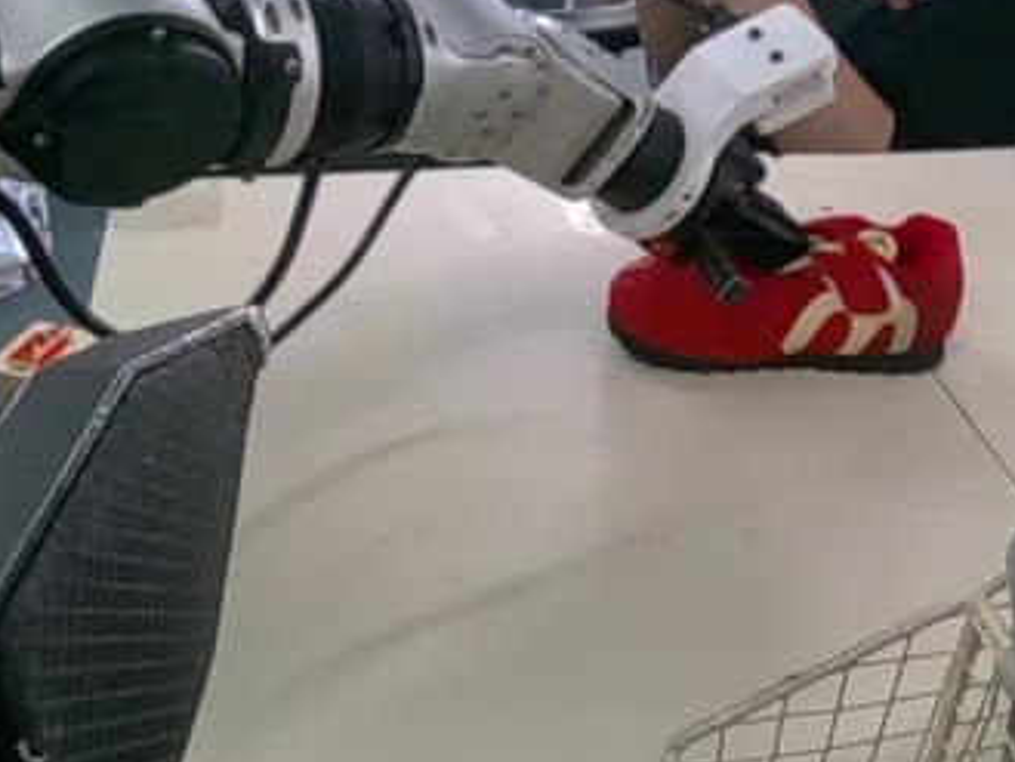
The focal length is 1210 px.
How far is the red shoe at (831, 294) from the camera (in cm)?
54.4
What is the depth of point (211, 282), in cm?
59.3
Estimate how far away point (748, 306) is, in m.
0.536
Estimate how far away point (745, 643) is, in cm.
42.6
